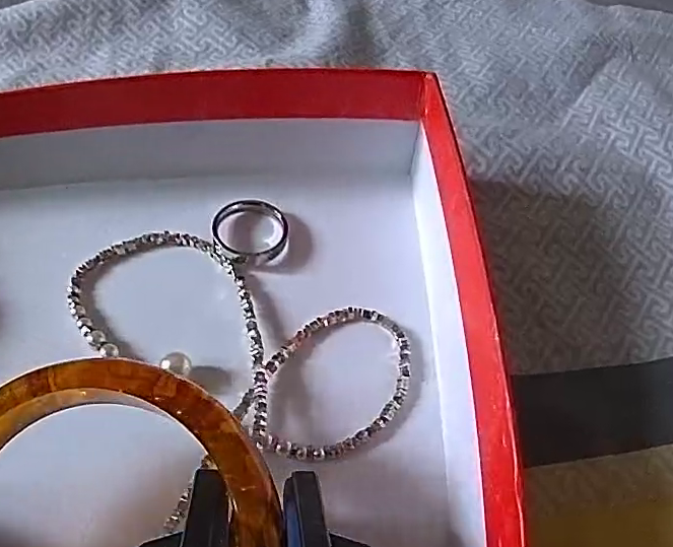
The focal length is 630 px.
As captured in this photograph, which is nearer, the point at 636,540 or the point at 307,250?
the point at 636,540

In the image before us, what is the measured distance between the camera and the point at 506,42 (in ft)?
0.753

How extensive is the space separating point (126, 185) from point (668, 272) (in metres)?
0.161

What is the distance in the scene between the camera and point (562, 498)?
132 mm

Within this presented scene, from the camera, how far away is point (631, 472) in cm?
13.5

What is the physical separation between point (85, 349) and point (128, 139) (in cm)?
6.0

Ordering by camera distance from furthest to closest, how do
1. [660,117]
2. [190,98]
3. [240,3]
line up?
[240,3] > [660,117] > [190,98]

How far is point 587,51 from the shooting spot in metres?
0.231

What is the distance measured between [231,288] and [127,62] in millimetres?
105

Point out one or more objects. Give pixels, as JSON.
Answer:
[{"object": "ring", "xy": [254, 231]}]

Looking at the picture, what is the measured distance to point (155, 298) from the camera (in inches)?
6.20

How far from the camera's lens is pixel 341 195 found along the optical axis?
17.6cm

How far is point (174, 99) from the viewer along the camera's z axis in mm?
158

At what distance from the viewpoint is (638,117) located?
207 mm

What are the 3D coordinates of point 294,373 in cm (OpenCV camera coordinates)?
(-1.0, 2.4, 14.8)

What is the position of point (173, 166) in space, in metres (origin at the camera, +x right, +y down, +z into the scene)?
(-0.046, -0.031, 0.173)

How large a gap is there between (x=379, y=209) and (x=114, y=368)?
0.088m

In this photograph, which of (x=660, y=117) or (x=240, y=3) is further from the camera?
(x=240, y=3)
